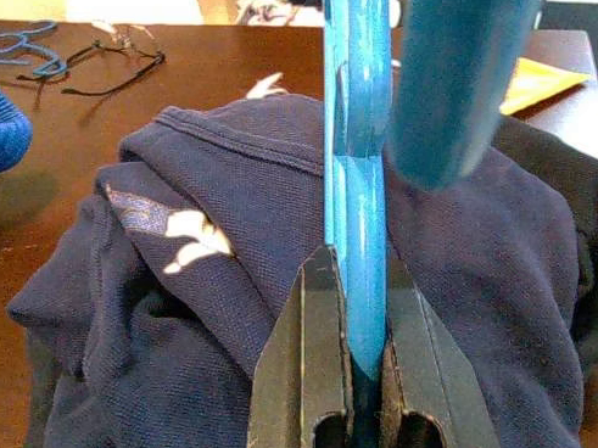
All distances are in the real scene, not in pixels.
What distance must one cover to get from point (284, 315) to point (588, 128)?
0.386 metres

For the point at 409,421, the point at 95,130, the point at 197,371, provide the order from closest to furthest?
the point at 409,421, the point at 197,371, the point at 95,130

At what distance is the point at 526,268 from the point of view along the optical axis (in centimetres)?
17.2

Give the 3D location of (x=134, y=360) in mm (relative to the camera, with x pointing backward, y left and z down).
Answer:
(-162, 53, 44)

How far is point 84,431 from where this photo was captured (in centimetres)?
18.5

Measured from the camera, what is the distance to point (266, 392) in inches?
2.84

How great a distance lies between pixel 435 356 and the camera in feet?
0.247

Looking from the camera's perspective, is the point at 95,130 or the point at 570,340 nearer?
the point at 570,340

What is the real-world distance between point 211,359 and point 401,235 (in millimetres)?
77

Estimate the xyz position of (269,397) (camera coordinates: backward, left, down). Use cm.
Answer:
(-7.1, 0.4, 2.4)

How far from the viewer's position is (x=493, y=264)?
0.171m

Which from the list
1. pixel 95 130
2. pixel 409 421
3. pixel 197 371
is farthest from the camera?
pixel 95 130

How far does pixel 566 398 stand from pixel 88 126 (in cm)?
46.1

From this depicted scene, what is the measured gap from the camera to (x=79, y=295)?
20.7 centimetres

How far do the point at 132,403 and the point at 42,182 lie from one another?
32.4 centimetres

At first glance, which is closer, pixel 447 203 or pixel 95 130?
pixel 447 203

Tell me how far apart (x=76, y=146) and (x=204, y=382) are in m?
0.366

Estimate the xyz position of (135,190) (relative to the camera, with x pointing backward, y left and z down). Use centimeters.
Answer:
(-20.1, 6.7, -1.4)

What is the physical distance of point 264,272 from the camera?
15.9 centimetres

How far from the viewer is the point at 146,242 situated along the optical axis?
18.1 centimetres

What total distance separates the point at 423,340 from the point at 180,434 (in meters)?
0.100

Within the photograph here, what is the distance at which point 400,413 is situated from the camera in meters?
0.067

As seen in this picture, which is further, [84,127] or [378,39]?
[84,127]
